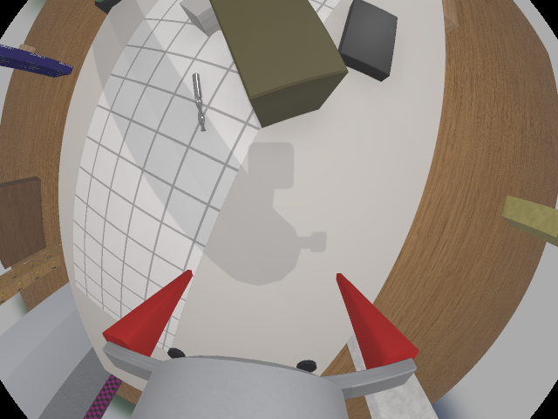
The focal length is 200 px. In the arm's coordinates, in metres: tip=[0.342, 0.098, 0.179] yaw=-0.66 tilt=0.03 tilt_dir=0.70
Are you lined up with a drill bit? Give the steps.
Drill bit: pixel (198, 99)
Where the gripper would land: (268, 229)
Offset right in the image ≈ -0.070 m
Offset up in the image ≈ 0.133 m
Image right, in the arm's axes = (cos(yaw), sin(yaw)) = (cos(-0.66), sin(-0.66)) = (0.790, -0.613)
Image up, in the arm's axes = (-sin(yaw), cos(yaw)) = (0.613, 0.790)
Move = offset right × image right + offset up × image up = -0.070 × (0.790, -0.613) + 0.133 × (0.613, 0.790) = (0.026, 0.148) m
New position = tip + move = (0.342, 0.098) + (0.026, 0.148) = (0.368, 0.246) m
Length of the move = √(0.026² + 0.148²) = 0.150 m
Lined up (within 0.02 m)? 0.150 ≥ 0.02, so no
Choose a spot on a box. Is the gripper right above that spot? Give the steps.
Box: pixel (369, 39)
Where the gripper would land: (268, 229)
Offset right in the image ≈ 0.100 m
Offset up in the image ≈ 0.202 m
Image right, in the arm's axes = (cos(yaw), sin(yaw)) = (cos(-0.66), sin(-0.66)) = (0.790, -0.613)
Image up, in the arm's axes = (-sin(yaw), cos(yaw)) = (0.613, 0.790)
Move = offset right × image right + offset up × image up = 0.100 × (0.790, -0.613) + 0.202 × (0.613, 0.790) = (0.203, 0.098) m
New position = tip + move = (0.342, 0.098) + (0.203, 0.098) = (0.545, 0.196) m
Length of the move = √(0.203² + 0.098²) = 0.225 m
Lined up (within 0.02 m)? 0.225 ≥ 0.02, so no
